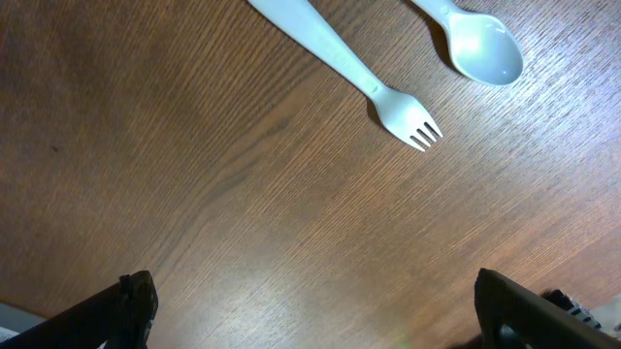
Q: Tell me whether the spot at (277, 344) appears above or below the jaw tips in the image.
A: below
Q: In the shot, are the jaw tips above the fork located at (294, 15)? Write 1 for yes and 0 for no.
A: 0
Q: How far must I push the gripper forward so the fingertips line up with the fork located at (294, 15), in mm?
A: 126 millimeters
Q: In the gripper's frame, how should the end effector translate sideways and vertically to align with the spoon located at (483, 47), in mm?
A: 104 millimeters right and 62 millimeters up
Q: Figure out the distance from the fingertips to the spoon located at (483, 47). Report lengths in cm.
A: 17.6 centimeters
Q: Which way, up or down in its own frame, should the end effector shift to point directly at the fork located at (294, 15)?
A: up
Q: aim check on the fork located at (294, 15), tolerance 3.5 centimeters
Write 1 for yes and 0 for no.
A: 0
